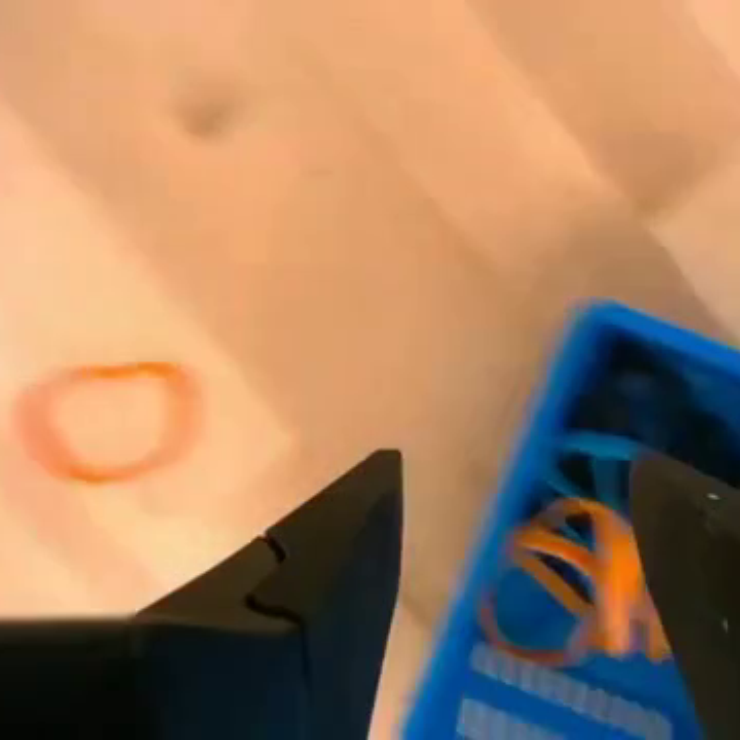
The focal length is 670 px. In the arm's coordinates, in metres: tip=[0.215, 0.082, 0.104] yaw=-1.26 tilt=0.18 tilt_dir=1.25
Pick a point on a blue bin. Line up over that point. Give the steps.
Blue bin: pixel (494, 697)
Spot straight below the gripper: (540, 379)
Error right in the picture ≈ -0.014 m
Error up in the picture ≈ -0.123 m
Picture right, in the arm's axes = (cos(yaw), sin(yaw)) = (cos(-1.26), sin(-1.26)) = (0.306, -0.952)
Picture up, in the arm's axes = (-sin(yaw), cos(yaw)) = (0.952, 0.306)
Move = error right · picture right + error up · picture up = -0.014 · (0.306, -0.952) + (-0.123) · (0.952, 0.306) = (-0.121, -0.024) m
Target = tip + move = (0.215, 0.082) + (-0.121, -0.024) = (0.094, 0.058) m
Length of the move = √((-0.121)² + (-0.024)²) = 0.123 m
Lined up before the move (within 0.02 m)? 0.123 ≥ 0.02, so no
